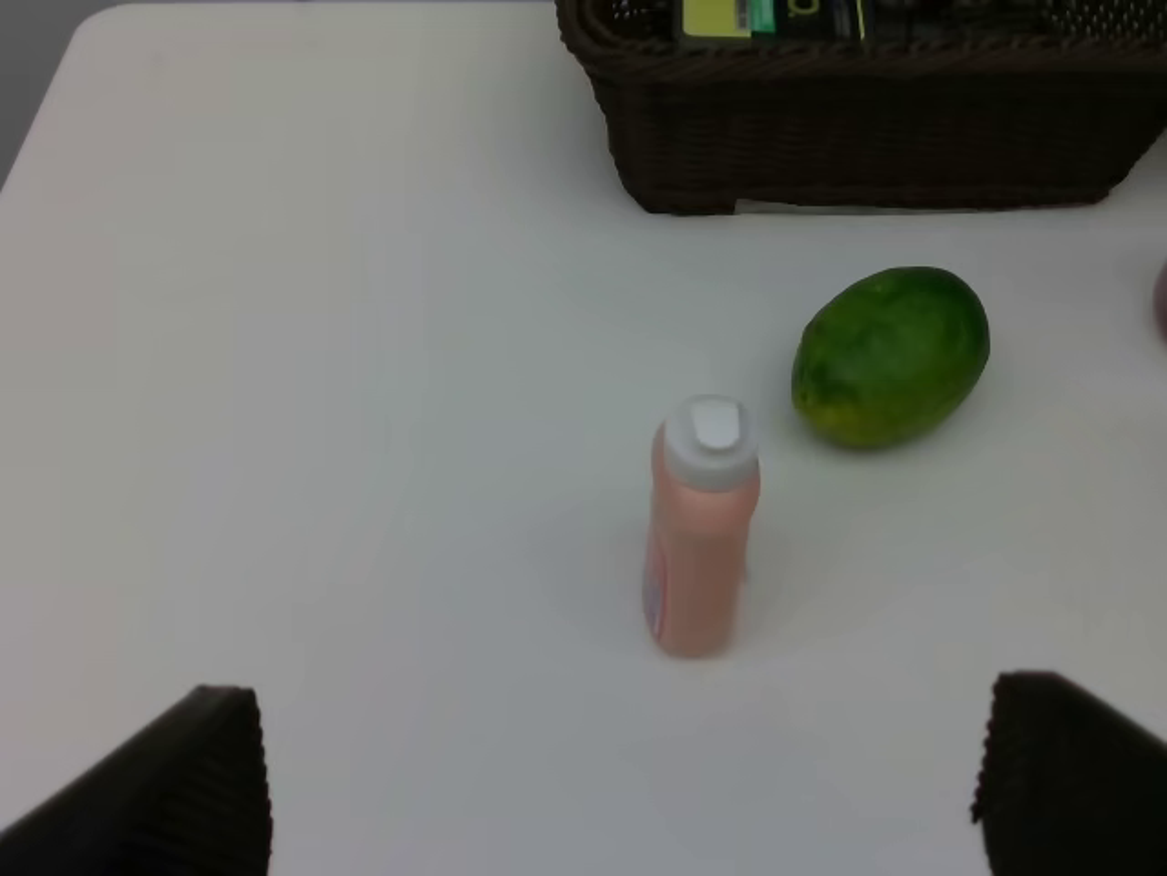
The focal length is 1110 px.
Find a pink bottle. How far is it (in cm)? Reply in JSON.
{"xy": [706, 482], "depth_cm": 31.8}
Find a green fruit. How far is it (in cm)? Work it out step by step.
Position in the image: (894, 354)
Edges: (817, 431), (964, 284)
Apparent size = sqrt((964 - 817)^2 + (431 - 284)^2) = 208 px
Actual size ≈ 7.8 cm
Depth = focal length * actual size / apparent size = 1110 * 7.8 / 208 = 41.6 cm
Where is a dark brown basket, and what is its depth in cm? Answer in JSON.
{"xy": [987, 119], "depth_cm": 48.3}
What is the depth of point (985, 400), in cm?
47.2
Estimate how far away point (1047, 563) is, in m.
0.422
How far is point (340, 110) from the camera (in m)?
0.596
